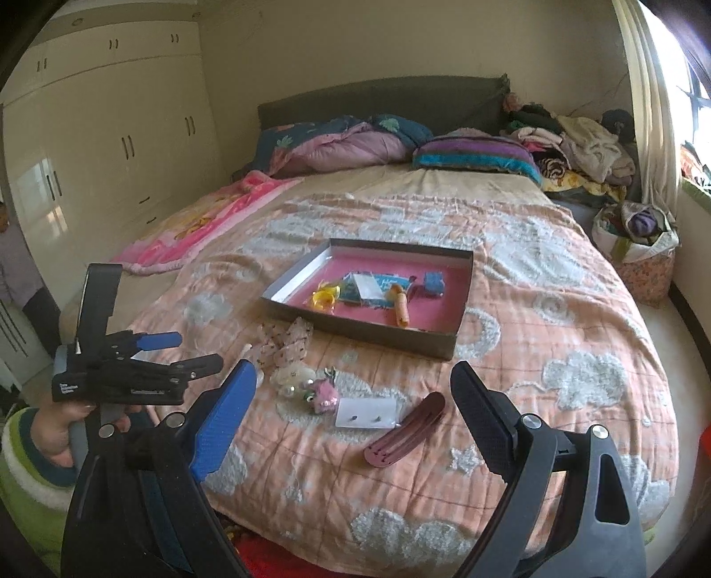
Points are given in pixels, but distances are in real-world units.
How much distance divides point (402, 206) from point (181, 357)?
68.1 cm

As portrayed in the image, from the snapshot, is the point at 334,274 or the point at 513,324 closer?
the point at 513,324

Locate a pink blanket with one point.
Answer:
(201, 222)

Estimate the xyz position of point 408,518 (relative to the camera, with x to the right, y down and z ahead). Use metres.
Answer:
(0.052, 0.211, 0.185)

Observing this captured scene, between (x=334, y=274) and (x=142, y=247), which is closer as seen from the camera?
(x=334, y=274)

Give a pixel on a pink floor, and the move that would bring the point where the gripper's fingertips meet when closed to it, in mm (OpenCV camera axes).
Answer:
(444,313), offset (131, -5, 251)

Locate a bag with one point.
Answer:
(636,249)

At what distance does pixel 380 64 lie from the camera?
5.536ft

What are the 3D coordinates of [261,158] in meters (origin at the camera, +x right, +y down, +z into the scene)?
(-0.538, -0.784, 1.412)

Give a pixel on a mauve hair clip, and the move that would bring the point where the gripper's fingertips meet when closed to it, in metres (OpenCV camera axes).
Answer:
(406, 428), offset (0.053, 0.104, 0.123)

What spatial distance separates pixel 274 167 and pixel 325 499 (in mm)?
1546

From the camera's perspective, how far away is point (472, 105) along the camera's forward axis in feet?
5.015

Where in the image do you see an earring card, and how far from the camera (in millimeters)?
(366, 413), 274 millimeters

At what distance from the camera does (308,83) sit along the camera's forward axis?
1927 millimetres

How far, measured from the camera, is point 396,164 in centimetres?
136.3

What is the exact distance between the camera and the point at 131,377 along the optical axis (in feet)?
0.465

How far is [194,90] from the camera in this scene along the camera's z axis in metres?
1.937

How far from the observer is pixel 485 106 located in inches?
58.72

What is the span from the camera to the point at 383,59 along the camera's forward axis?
5.417 feet

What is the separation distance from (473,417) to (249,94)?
305.7 cm

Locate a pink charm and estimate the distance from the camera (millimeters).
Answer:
[321, 394], 280 millimeters

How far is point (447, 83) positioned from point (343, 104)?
871 mm

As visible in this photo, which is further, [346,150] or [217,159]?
[217,159]
